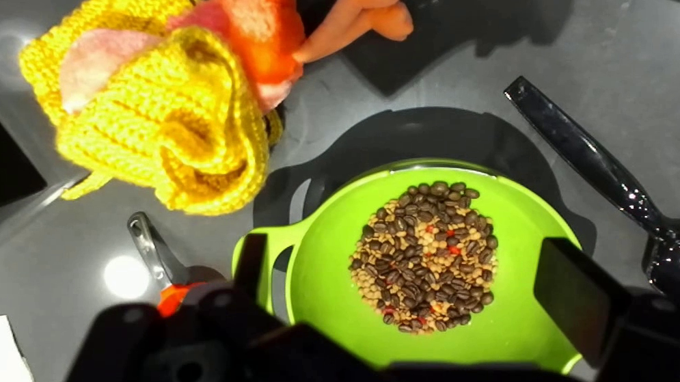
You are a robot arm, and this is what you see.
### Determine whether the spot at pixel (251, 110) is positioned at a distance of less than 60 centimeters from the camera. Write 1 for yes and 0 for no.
1

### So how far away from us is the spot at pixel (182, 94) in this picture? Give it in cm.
30.3

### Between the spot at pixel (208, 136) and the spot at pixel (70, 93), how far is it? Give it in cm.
9.8

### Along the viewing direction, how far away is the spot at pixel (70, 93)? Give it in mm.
312

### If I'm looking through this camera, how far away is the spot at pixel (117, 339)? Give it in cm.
9.6

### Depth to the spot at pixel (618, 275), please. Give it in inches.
15.3

